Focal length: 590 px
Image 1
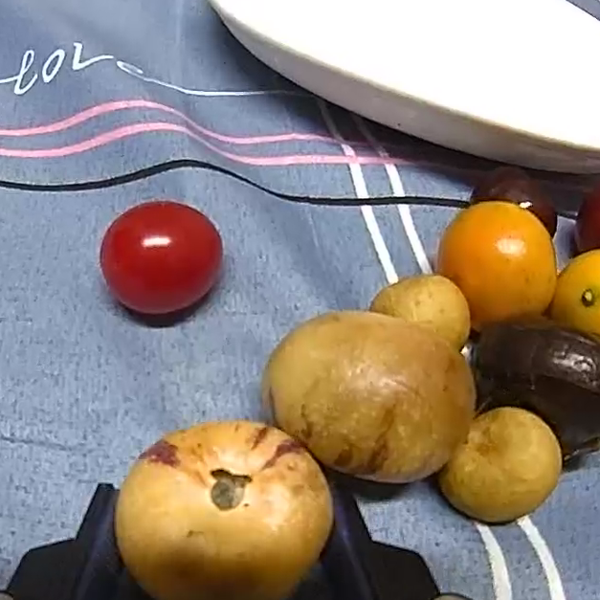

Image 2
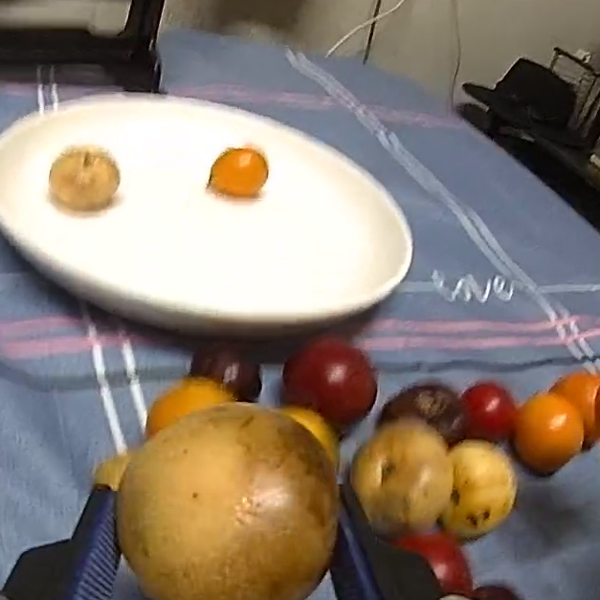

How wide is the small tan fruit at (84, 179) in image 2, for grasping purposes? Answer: 1.6 in
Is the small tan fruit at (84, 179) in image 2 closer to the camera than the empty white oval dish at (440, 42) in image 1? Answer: no
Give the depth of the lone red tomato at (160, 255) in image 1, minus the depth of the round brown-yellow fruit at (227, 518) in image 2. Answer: 1.6 in
